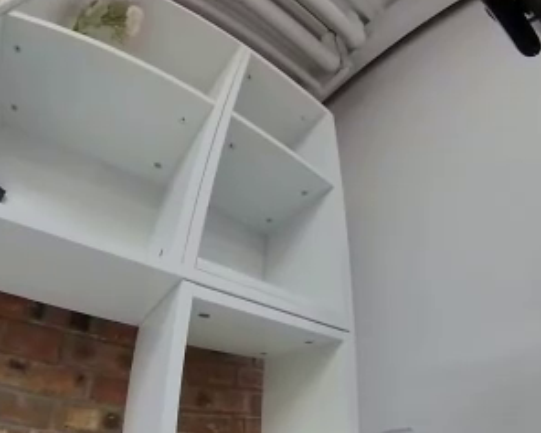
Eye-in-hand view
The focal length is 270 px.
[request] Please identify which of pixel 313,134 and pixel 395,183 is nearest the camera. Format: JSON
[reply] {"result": "pixel 313,134"}
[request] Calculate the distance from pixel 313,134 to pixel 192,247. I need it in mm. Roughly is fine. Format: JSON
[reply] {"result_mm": 631}
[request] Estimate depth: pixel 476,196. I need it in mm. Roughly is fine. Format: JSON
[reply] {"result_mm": 707}
